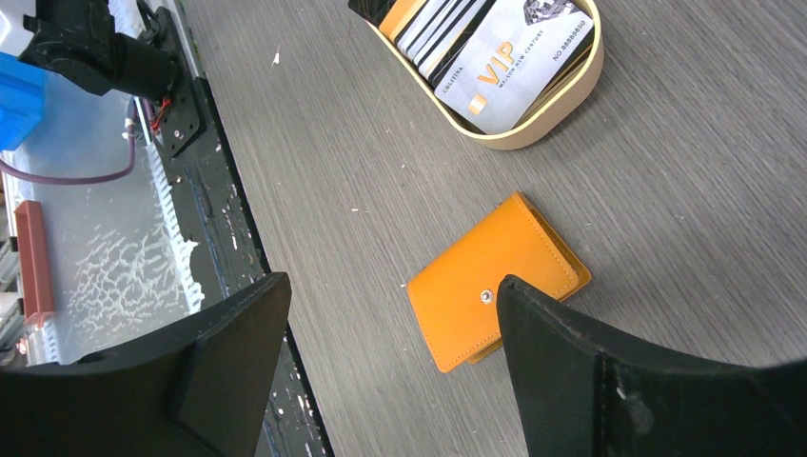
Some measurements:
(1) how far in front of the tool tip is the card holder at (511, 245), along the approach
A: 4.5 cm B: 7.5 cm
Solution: B
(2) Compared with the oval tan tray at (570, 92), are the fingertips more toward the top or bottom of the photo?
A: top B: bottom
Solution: B
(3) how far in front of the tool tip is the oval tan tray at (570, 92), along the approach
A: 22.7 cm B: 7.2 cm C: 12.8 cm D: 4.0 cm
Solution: C
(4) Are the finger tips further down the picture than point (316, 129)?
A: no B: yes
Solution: B
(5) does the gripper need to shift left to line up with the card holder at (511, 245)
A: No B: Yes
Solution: A
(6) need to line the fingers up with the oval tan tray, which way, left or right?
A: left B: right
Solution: B
